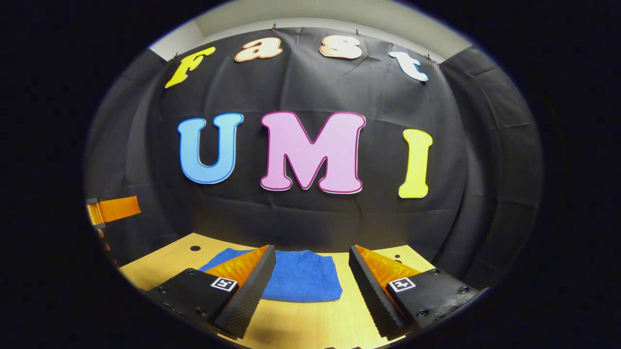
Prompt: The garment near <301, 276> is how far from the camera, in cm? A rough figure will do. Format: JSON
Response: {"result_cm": 43}

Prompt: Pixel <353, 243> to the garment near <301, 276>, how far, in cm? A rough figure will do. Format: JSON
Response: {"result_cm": 29}

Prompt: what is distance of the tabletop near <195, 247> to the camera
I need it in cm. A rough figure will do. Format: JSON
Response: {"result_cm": 48}

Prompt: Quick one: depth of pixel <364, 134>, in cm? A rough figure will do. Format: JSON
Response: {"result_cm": 52}

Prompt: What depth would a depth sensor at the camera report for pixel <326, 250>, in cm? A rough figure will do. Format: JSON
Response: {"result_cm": 61}

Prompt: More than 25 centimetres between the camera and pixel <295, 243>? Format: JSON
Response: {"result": true}

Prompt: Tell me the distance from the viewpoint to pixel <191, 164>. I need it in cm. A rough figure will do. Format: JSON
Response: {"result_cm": 52}

